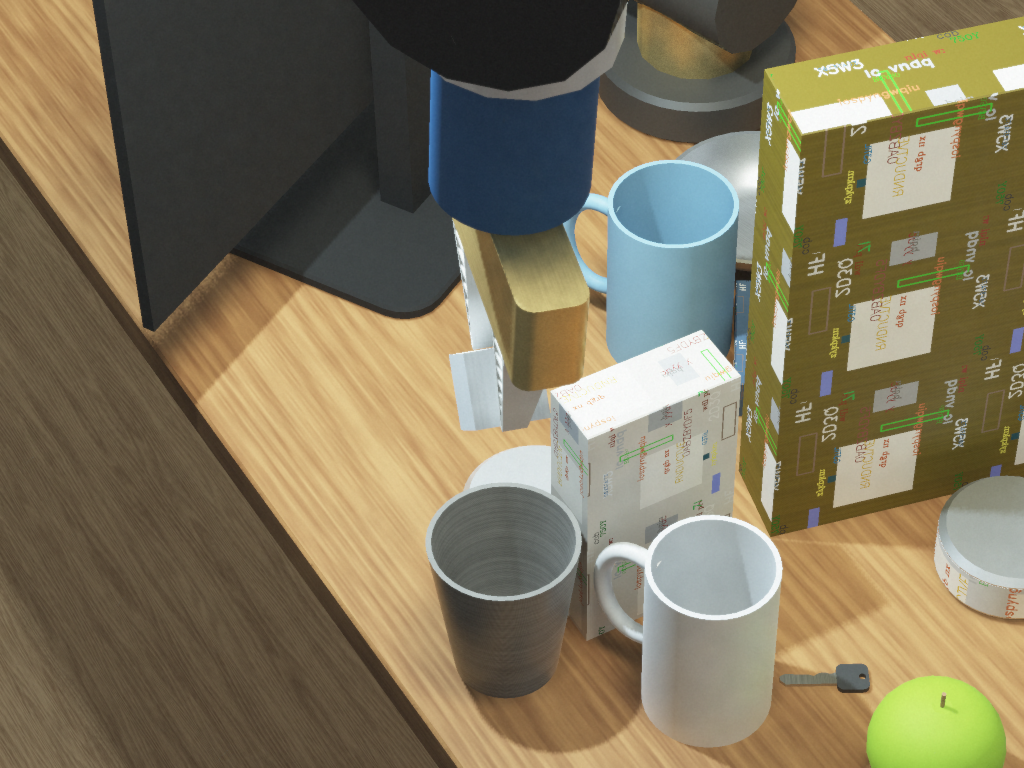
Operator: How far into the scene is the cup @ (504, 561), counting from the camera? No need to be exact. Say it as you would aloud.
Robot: five feet
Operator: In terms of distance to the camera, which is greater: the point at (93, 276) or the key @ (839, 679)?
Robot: the point at (93, 276)
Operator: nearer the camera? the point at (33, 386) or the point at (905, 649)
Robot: the point at (905, 649)
